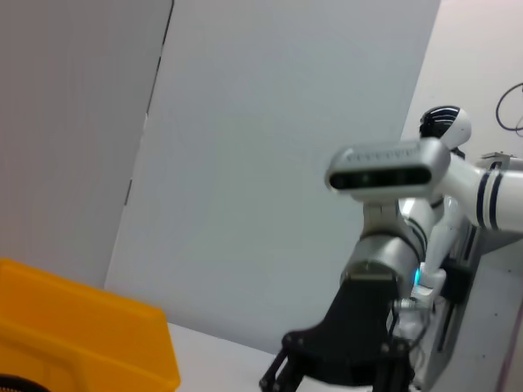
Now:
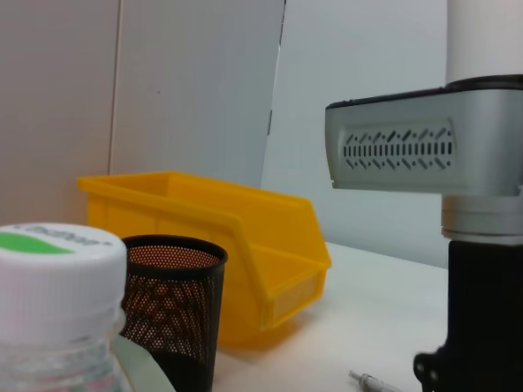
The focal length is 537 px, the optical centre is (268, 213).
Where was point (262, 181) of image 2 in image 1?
[113, 252]
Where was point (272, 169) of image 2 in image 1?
[125, 240]
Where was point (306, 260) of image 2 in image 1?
[154, 377]
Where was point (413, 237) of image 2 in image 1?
[264, 325]
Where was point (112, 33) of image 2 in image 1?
out of view
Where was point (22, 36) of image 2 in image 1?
out of view
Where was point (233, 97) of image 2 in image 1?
[90, 168]
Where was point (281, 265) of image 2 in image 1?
[124, 380]
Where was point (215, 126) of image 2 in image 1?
[64, 199]
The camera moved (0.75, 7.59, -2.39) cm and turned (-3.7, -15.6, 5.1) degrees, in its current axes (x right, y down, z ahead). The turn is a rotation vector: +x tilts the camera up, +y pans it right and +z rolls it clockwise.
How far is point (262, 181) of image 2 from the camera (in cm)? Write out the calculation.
In image 1: (113, 252)
Lens distortion: small
Without the rotation = (113, 252) rotated by (3.7, 15.6, -5.1) degrees = (266, 223)
Disparity in y = 223 - 181 = 42 px
Pixels from centre = 223 - 213 = 10 px
Depth = (focal length * move down - pixels from centre * move ahead) / disparity = (537 * 7.59 - 10 * (-2.39)) / 42 = (4075.83 - (-23.9)) / 42 = 4099.73 / 42 = 97.6 cm
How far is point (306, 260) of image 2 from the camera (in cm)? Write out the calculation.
In image 1: (154, 377)
Lens distortion: small
Without the rotation = (154, 377) rotated by (3.7, 15.6, -5.1) degrees = (315, 340)
Disparity in y = 340 - 260 = 80 px
Pixels from centre = 340 - 213 = 127 px
Depth = (focal length * move down - pixels from centre * move ahead) / disparity = (537 * 7.59 - 127 * (-2.39)) / 80 = (4075.83 - (-303.53)) / 80 = 4379.36 / 80 = 54.7 cm
